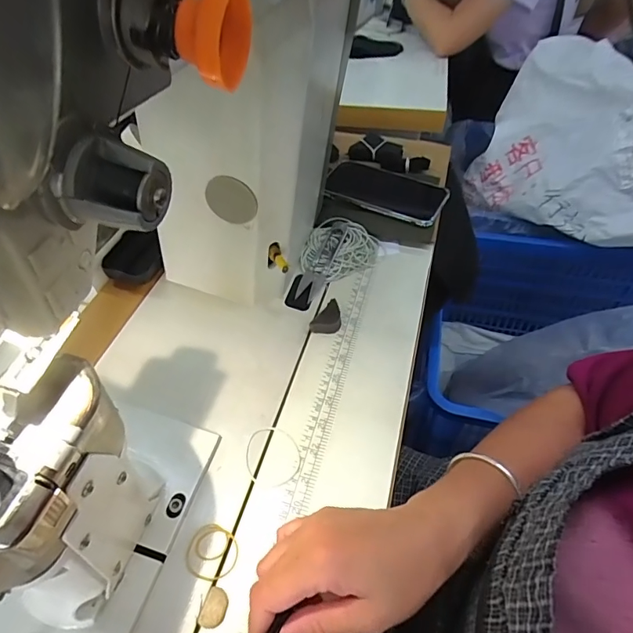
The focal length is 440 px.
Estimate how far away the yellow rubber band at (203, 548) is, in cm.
33.1
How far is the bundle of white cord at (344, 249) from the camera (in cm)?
54.1
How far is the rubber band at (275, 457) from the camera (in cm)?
38.1
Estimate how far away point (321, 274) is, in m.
0.527
